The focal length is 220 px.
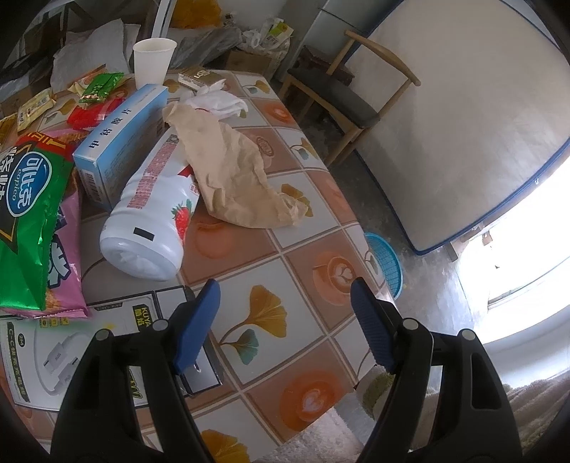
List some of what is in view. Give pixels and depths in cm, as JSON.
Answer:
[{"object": "littered bench", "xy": [321, 221], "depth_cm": 26.6}]

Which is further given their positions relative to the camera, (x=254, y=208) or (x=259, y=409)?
(x=254, y=208)

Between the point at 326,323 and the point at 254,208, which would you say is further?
the point at 254,208

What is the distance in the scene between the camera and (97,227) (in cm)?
14.7

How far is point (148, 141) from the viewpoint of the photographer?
0.617 ft

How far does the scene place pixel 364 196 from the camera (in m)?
1.194

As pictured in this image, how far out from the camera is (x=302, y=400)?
150 mm

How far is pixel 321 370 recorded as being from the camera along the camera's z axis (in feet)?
0.563

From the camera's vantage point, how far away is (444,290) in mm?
1167

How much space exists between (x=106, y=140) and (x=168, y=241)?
0.101 metres

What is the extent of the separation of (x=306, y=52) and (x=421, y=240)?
1355 mm

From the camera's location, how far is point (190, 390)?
0.344ft

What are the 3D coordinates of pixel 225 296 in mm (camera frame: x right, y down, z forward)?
(-52, 59, 175)

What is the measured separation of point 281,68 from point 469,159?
4.765ft

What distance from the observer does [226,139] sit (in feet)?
0.814

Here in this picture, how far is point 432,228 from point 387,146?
0.572m

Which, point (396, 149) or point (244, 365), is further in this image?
point (396, 149)

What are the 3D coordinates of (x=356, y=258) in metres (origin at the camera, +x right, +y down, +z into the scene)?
(0.087, 0.039, 0.260)
